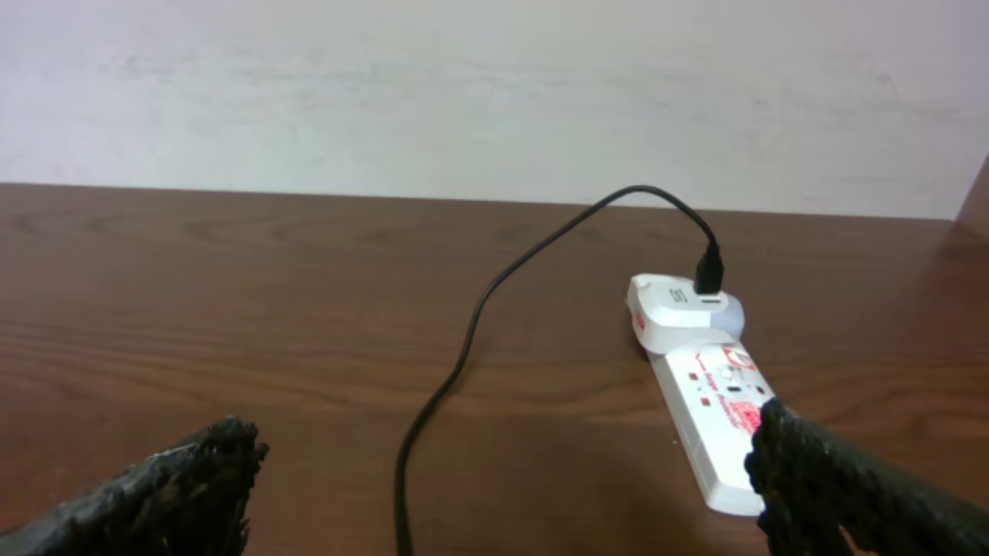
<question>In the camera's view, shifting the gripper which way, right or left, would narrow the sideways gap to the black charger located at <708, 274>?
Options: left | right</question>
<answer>right</answer>
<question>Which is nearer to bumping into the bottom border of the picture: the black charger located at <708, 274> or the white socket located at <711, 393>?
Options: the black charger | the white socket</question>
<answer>the white socket</answer>
